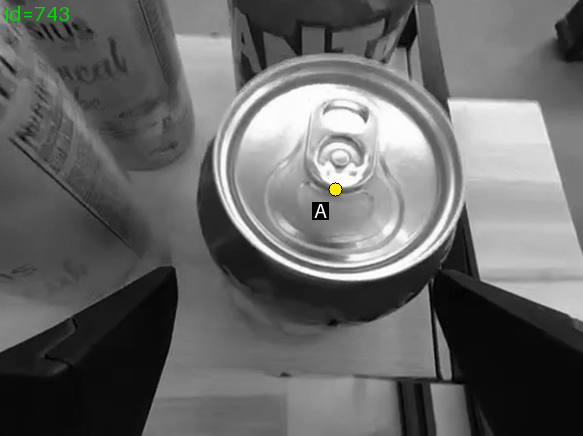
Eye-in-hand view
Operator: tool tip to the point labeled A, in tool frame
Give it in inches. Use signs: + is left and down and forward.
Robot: -0.1, -1.2, -0.4
